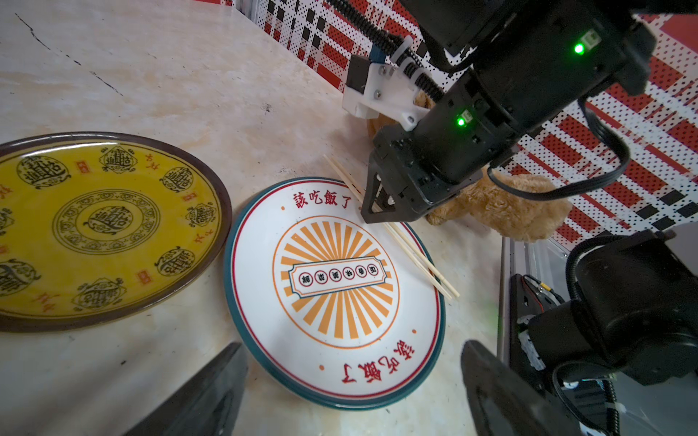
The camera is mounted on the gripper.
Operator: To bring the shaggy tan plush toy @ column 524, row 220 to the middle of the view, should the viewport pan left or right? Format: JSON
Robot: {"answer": "right"}
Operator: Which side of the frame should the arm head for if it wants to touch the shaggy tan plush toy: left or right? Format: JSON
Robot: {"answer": "right"}
